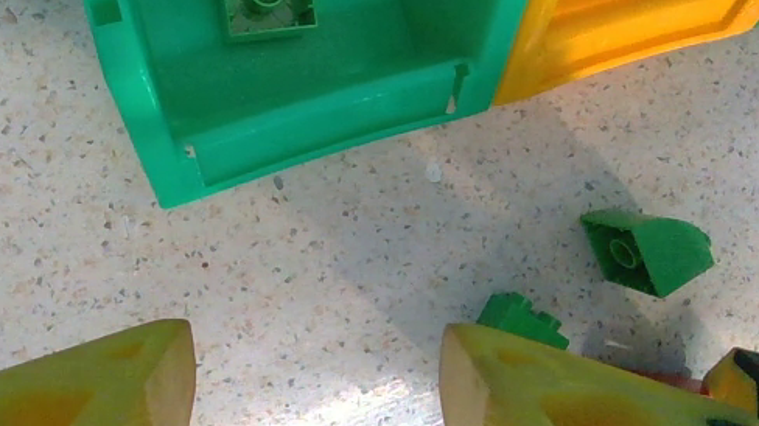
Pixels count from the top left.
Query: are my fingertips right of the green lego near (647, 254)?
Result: no
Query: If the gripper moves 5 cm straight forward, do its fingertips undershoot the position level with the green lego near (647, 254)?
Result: yes
